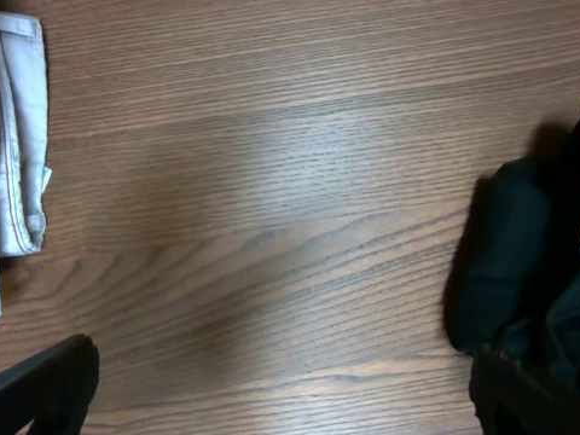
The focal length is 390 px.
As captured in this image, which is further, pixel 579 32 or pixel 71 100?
pixel 579 32

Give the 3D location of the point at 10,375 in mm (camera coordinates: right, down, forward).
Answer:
(-51, 29, 70)

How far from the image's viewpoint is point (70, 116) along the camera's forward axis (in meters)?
0.287

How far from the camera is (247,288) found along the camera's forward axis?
30.8 cm

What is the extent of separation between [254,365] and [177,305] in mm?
78

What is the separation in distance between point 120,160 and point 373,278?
0.712 ft

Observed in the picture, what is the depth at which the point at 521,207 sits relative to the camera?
0.291 m

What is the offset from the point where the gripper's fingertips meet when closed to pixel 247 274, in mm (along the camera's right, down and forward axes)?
(-32, 11, 212)

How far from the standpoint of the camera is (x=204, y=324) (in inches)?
12.07

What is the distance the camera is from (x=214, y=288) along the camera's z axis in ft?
1.002

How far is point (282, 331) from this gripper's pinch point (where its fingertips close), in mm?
225

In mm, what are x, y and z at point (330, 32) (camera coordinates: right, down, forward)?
(31, -142, 300)

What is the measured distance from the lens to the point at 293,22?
297 mm

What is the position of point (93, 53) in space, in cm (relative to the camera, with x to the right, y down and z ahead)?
(-14.4, -12.0, 28.6)

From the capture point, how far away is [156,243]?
29.9cm

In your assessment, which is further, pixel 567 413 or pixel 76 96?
pixel 76 96

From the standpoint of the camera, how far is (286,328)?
313 mm

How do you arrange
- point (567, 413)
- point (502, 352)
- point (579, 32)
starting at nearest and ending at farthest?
point (567, 413), point (502, 352), point (579, 32)

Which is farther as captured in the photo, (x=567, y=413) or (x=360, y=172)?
(x=360, y=172)

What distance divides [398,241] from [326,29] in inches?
6.85

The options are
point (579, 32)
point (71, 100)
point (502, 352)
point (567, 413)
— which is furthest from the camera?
point (579, 32)

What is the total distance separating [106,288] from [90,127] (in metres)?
0.122

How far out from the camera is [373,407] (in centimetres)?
32.5

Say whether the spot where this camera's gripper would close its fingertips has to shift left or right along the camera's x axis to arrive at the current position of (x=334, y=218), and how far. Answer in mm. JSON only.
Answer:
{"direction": "right", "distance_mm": 37}

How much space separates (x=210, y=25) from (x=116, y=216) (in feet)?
0.525

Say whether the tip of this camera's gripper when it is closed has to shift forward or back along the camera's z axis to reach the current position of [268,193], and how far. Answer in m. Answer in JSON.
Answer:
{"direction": "forward", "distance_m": 0.209}

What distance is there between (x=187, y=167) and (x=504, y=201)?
0.240 m
